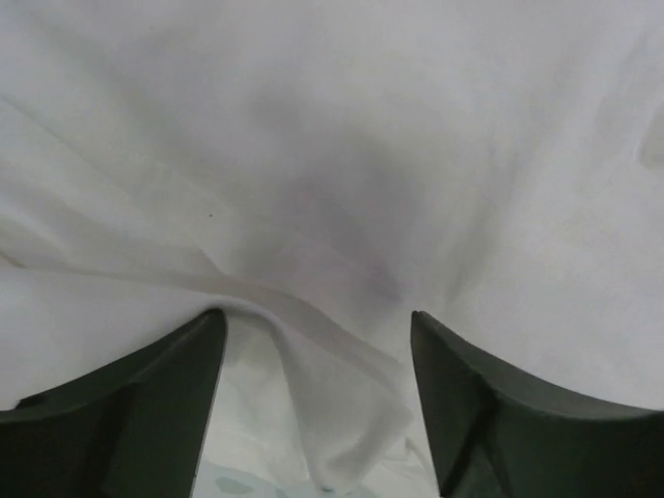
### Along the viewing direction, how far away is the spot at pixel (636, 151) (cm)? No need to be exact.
15

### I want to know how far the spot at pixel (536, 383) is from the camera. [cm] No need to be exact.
8

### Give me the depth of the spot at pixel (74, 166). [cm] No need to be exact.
16

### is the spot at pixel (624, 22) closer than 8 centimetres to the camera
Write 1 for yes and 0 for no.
0

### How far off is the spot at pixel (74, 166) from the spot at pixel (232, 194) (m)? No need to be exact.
0.06

